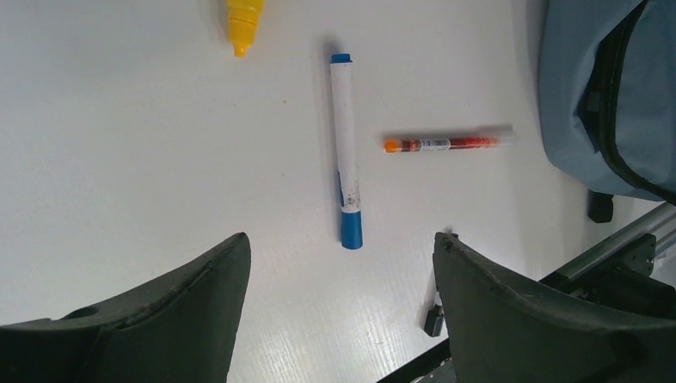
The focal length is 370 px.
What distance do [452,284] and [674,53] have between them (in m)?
0.330

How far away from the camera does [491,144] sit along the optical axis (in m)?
0.330

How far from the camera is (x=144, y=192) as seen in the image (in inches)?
9.01

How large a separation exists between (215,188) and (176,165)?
0.028m

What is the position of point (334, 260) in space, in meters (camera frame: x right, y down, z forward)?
(-0.002, 0.056, 0.299)

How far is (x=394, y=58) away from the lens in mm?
275

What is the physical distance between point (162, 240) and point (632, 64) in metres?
0.381

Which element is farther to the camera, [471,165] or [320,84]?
[471,165]

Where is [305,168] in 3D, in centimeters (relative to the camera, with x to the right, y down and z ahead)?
(-2.3, -1.7, 26.8)

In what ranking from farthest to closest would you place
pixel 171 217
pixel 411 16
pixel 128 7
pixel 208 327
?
1. pixel 411 16
2. pixel 171 217
3. pixel 128 7
4. pixel 208 327

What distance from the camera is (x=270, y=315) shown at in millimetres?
288

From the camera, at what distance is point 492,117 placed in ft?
1.084

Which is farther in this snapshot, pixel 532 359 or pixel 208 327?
pixel 208 327

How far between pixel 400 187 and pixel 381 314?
0.394 ft

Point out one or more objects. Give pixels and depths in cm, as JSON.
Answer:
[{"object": "black pen", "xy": [433, 311], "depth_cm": 36.0}, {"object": "yellow highlighter", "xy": [245, 15], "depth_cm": 21.2}, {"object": "red pen", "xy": [447, 143], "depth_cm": 30.6}, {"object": "blue-capped marker", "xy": [346, 151], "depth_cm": 26.7}]

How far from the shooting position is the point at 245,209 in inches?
10.15

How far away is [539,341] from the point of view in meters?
0.067

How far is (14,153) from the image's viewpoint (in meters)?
0.198
